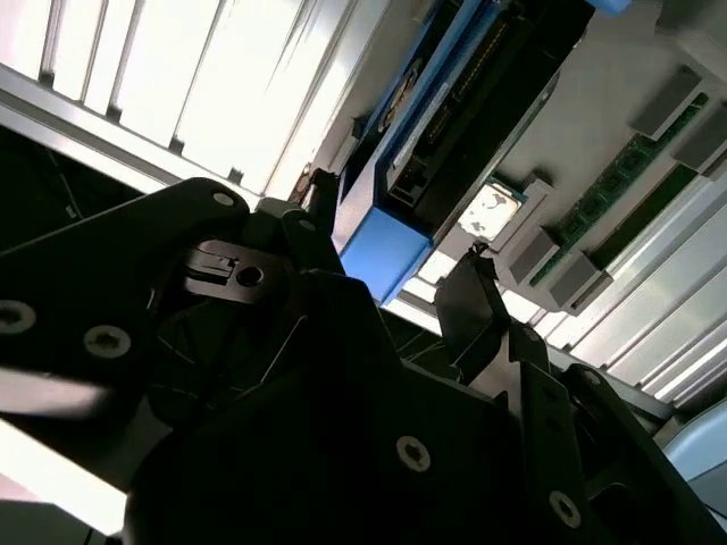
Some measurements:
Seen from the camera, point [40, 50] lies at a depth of 0.250 metres.
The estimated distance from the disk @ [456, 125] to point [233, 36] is 0.183 metres.
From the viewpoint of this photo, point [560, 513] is 0.066 metres away.
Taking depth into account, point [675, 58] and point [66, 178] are 1.287 metres apart.
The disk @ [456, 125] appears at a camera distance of 0.118 metres.
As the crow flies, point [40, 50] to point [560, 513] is 0.322 metres.
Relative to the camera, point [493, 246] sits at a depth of 0.288 metres.
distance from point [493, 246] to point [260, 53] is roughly 0.180 metres
